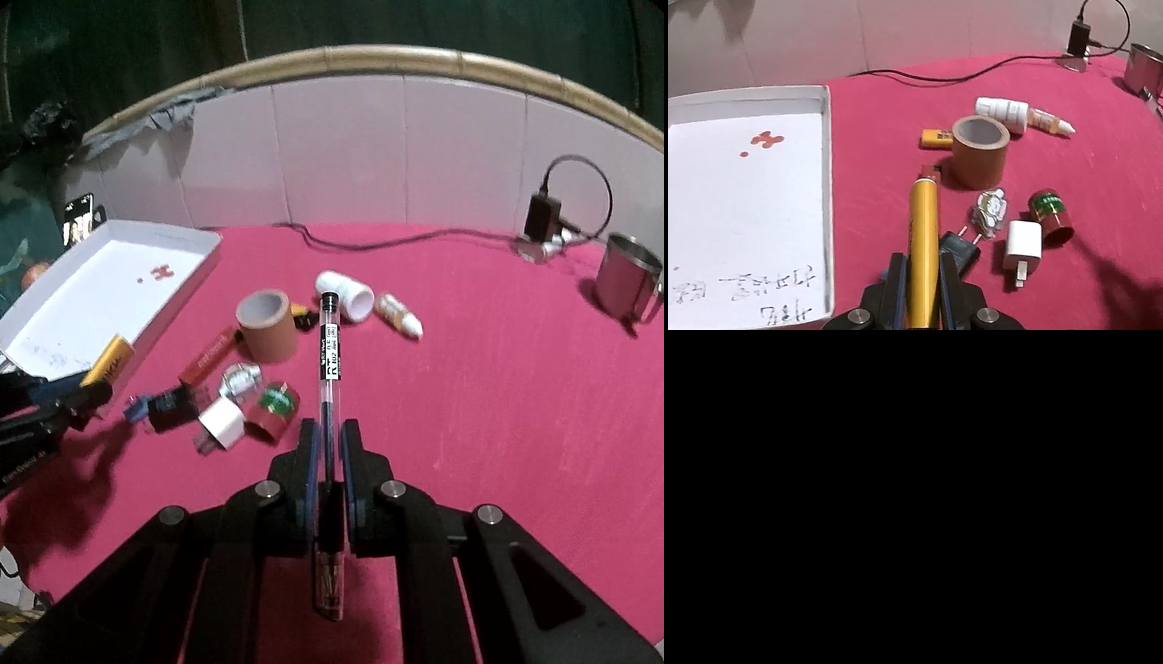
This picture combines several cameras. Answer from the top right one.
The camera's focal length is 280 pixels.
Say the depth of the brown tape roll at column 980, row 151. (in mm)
It's about 226 mm away.

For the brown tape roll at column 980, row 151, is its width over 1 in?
yes

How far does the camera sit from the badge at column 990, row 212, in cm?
About 22.0 cm.

